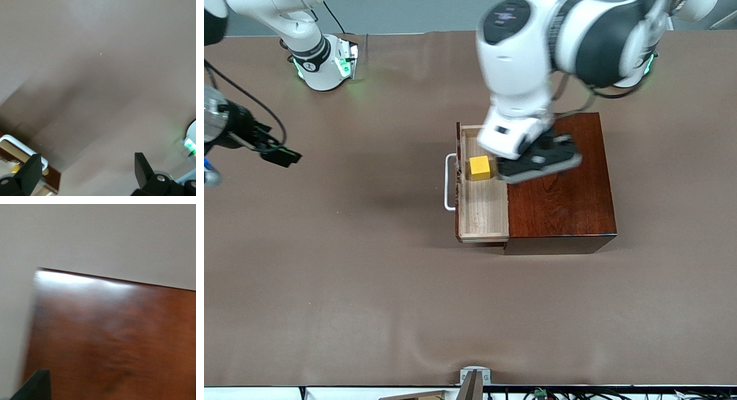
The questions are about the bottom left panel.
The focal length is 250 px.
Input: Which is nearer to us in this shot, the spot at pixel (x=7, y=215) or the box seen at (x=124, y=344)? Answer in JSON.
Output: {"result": "box seen at (x=124, y=344)"}
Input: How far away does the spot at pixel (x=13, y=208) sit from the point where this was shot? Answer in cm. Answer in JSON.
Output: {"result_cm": 66.8}
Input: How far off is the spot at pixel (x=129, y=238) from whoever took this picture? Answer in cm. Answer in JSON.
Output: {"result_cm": 54.4}
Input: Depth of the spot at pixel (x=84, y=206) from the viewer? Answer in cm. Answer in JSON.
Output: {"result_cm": 59.1}
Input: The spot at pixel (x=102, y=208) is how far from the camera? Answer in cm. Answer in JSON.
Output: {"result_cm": 57.2}
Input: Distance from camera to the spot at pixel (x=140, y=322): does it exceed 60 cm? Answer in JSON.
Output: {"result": false}
